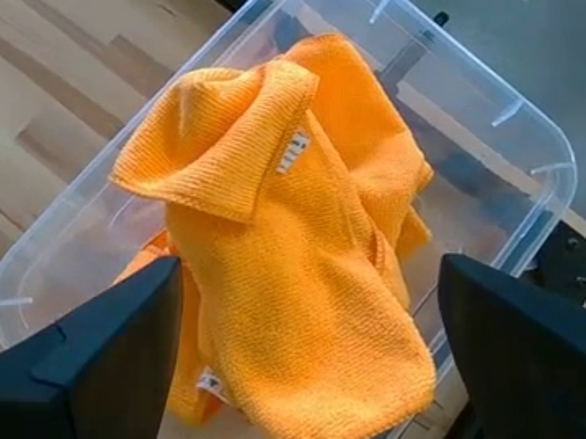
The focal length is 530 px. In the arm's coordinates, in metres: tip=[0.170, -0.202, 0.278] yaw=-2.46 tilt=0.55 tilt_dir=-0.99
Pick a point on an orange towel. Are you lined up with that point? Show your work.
Orange towel: at (291, 252)
Going straight down, the gripper lands at: (272, 284)
Offset right in the picture ≈ 0.009 m
Offset up in the picture ≈ 0.016 m
Picture right, in the arm's axes = (cos(yaw), sin(yaw)) = (cos(-2.46), sin(-2.46)) = (-0.777, -0.630)
Picture up, in the arm's axes = (-sin(yaw), cos(yaw)) = (0.630, -0.777)
Move = offset right × picture right + offset up × picture up = 0.009 × (-0.777, -0.630) + 0.016 × (0.630, -0.777) = (0.003, -0.018) m
Goal = tip + move = (0.170, -0.202) + (0.003, -0.018) = (0.173, -0.220) m
Length of the move = √(0.003² + (-0.018)²) = 0.018 m
Lined up (within 0.02 m)? 0.018 < 0.02, so yes
